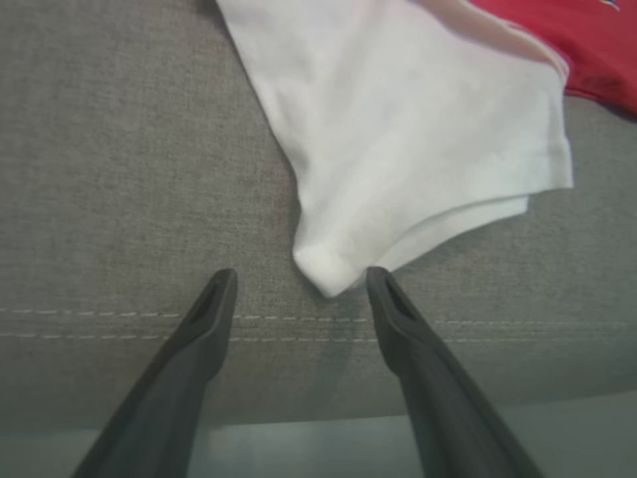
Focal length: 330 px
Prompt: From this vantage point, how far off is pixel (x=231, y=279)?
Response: Roughly 9.2 cm.

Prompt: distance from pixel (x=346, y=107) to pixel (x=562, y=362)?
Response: Roughly 14.5 cm.

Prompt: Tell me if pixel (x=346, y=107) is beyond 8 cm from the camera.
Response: Yes.

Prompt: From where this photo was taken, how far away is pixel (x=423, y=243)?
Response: Roughly 11.2 cm.

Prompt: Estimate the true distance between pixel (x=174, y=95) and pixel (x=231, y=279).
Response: Roughly 6.3 cm.

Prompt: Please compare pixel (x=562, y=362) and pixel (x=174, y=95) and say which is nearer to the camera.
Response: Pixel (x=174, y=95).

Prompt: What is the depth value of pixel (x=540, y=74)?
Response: Roughly 13.0 cm.

